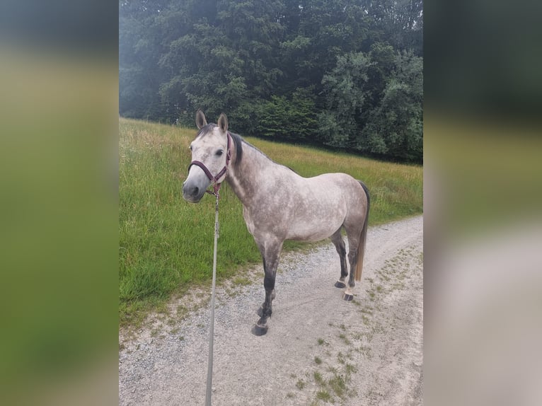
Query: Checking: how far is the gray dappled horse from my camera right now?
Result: Its depth is about 272 cm.
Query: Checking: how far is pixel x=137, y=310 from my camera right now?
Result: Its depth is about 259 cm.
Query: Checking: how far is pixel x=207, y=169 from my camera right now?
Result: Its depth is about 224 cm.
